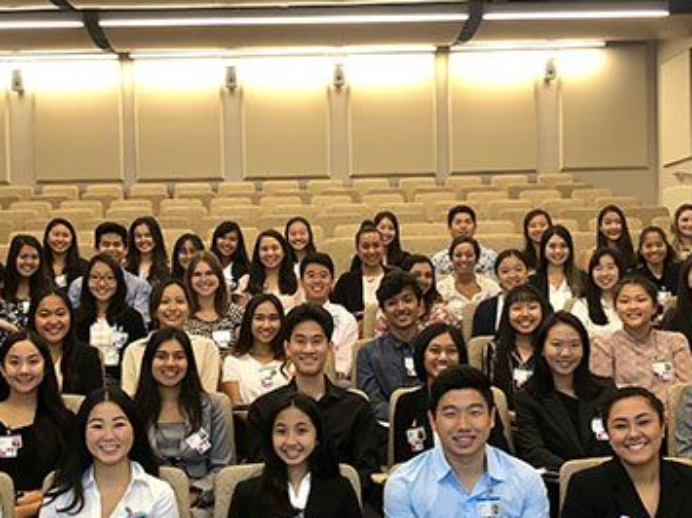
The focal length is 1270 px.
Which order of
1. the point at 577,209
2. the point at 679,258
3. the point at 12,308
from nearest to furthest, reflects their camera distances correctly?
1. the point at 12,308
2. the point at 679,258
3. the point at 577,209

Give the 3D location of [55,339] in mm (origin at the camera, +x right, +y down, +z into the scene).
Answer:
(-1255, 350, 5421)

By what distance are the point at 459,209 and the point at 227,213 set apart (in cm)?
412

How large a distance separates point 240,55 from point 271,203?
11.0ft

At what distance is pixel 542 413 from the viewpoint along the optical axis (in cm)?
474

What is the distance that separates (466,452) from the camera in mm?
3613

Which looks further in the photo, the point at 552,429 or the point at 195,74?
the point at 195,74

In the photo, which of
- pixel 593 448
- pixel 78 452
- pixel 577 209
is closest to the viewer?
pixel 78 452

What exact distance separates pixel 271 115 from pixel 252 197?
2.39 metres

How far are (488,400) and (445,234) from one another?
6991mm

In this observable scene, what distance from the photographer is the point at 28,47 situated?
1353 cm

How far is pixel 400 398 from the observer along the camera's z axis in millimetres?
4894

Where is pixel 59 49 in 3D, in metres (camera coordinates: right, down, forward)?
(-3.13, -2.29, 13.86)

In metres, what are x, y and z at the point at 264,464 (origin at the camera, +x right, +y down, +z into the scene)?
(-0.25, 0.62, 3.80)

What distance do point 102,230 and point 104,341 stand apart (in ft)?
6.63

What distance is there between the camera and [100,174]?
15.6m

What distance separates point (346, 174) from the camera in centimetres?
1576

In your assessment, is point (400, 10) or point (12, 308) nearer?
point (12, 308)

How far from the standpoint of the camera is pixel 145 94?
15.6m

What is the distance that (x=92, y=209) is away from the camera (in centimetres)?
1261

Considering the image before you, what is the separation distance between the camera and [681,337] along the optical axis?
5.46m

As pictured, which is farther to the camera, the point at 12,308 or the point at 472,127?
the point at 472,127

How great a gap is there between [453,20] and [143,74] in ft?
15.3
